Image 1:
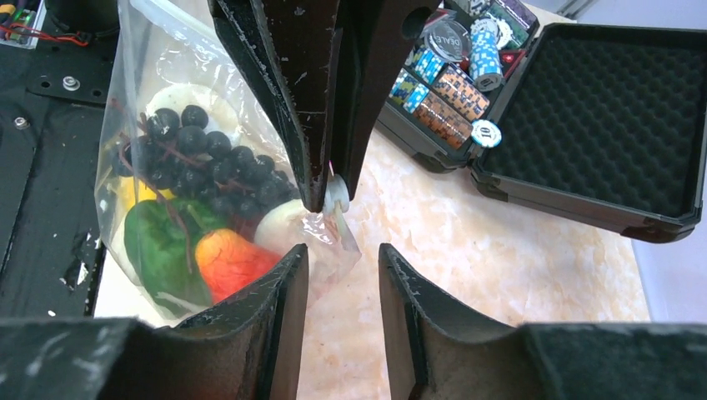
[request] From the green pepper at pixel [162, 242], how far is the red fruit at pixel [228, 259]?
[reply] 1.9 inches
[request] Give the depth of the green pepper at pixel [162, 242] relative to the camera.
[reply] 9.0 inches
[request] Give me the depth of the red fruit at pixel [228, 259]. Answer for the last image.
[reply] 8.7 inches
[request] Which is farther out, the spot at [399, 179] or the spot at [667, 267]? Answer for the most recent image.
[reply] the spot at [667, 267]
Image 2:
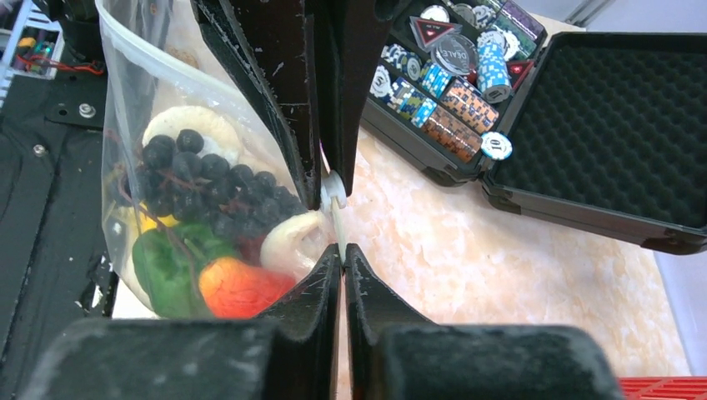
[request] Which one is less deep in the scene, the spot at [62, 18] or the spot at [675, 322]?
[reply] the spot at [62, 18]
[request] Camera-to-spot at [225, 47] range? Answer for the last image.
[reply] 4.8 inches
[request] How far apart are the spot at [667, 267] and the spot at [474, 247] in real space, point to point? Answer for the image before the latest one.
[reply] 13.8 inches
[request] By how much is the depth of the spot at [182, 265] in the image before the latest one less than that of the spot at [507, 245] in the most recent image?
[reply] 9.3 inches
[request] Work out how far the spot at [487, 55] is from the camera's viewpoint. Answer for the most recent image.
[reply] 18.1 inches
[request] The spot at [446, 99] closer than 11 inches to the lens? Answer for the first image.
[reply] nope
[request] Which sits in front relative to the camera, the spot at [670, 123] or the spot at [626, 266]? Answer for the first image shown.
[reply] the spot at [670, 123]
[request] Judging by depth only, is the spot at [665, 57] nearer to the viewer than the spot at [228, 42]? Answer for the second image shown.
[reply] nope
